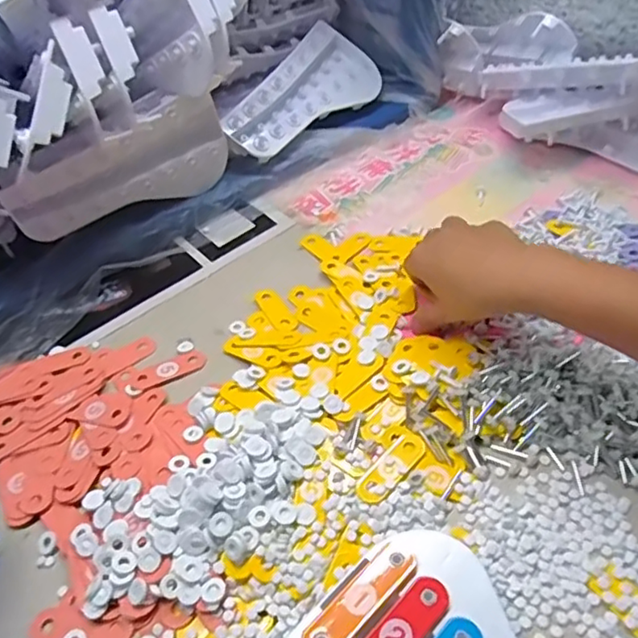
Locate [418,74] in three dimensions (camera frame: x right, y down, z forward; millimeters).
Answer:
(131, -322, 798)

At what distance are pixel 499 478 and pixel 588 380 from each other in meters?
0.104

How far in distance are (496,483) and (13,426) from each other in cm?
39.7

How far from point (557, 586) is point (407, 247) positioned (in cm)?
35.2

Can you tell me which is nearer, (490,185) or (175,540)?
(175,540)

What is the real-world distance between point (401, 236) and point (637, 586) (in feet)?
1.261

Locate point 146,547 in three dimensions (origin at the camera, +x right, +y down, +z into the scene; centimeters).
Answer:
(-11.8, 15.6, 41.2)

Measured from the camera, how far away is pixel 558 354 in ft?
1.584

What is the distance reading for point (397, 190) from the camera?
27.75 inches

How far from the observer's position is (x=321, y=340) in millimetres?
550

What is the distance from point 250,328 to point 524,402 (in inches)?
9.88

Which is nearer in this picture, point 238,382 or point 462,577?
point 462,577

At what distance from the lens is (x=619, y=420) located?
1.469 ft

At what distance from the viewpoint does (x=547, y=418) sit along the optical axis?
1.520 ft

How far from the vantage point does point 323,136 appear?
755mm

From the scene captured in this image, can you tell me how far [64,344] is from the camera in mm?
584

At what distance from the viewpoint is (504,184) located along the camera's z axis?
69.3 cm

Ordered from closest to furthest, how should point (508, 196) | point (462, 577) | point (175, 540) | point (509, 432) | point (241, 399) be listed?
point (462, 577), point (175, 540), point (509, 432), point (241, 399), point (508, 196)

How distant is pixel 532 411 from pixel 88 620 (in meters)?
0.345

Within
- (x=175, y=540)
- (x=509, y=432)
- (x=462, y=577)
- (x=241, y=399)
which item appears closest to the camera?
(x=462, y=577)

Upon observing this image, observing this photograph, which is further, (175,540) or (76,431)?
(76,431)

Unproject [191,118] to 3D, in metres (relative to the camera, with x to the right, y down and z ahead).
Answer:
(-0.133, -0.209, 0.633)

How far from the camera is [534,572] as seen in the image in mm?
396
